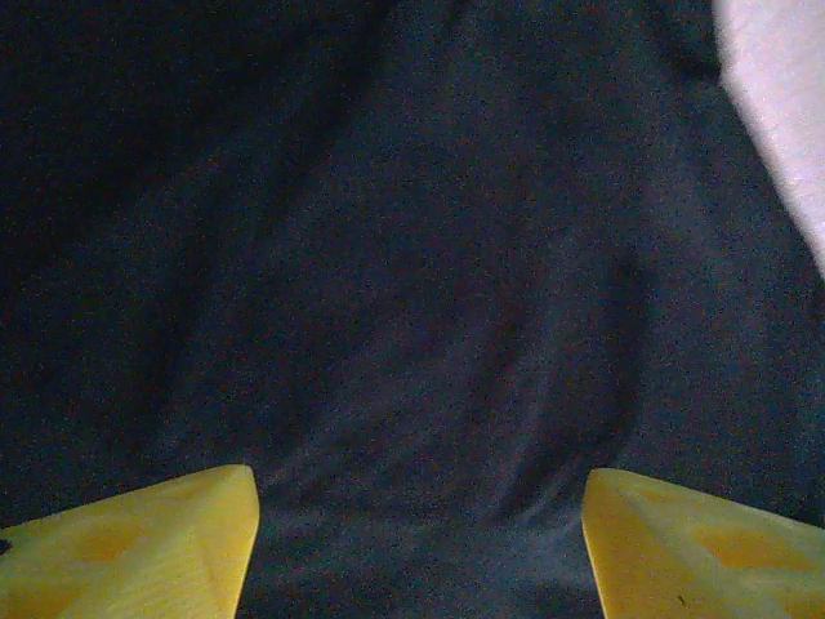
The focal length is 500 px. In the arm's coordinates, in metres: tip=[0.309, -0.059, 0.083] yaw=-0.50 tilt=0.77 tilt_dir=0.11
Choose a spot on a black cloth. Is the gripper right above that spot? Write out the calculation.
Black cloth: at (428, 261)
Spot straight below the gripper: (277, 416)
Offset right in the picture ≈ 0.052 m
Offset up in the picture ≈ 0.046 m
Picture right, in the arm's axes = (cos(yaw), sin(yaw)) = (cos(-0.50), sin(-0.50)) = (0.878, -0.479)
Picture up, in the arm's axes = (-sin(yaw), cos(yaw)) = (0.479, 0.878)
Move = offset right * picture right + offset up * picture up = 0.052 * (0.878, -0.479) + 0.046 * (0.479, 0.878) = (0.068, 0.015) m
Target = tip + move = (0.309, -0.059) + (0.068, 0.015) = (0.377, -0.044) m
Length of the move = sqrt(0.068^2 + 0.015^2) = 0.070 m
Lined up (within 0.02 m)? 0.070 >= 0.02, so no
